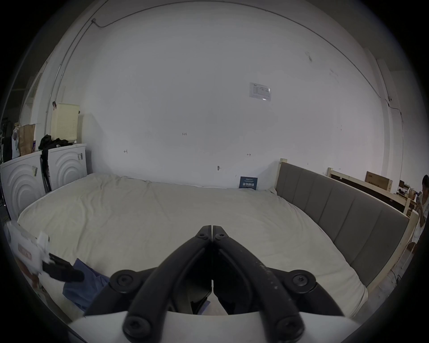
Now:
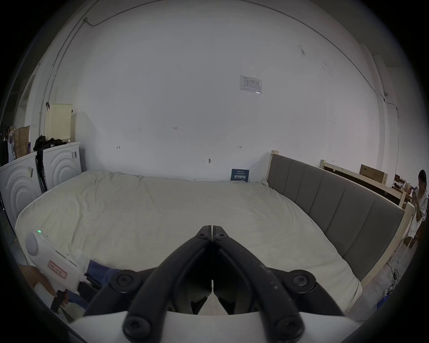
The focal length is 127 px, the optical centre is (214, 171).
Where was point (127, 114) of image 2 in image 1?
[135, 118]
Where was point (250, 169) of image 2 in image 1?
[259, 177]
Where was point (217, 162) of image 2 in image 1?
[226, 169]
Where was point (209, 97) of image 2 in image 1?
[219, 103]
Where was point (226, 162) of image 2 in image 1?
[234, 170]
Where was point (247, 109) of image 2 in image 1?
[256, 117]
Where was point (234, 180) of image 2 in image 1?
[242, 188]
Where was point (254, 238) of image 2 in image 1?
[266, 248]
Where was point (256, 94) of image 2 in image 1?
[265, 101]
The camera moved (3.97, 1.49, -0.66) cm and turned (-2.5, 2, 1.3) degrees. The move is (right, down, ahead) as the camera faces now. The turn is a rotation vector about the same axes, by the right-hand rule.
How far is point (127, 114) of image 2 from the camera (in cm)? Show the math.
Same point in image 1: (135, 118)
Lens distortion: too large to triangulate
Depth ≈ 99.3 cm
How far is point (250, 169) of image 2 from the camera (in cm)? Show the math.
Same point in image 1: (259, 177)
Lens distortion: small
With the camera's turn undone = (259, 177) rotated by (2.5, -2, -1.3) degrees = (254, 170)
Shift in x = 254 - 250 = 4 px, too small to triangulate
Depth ≈ 123.4 cm
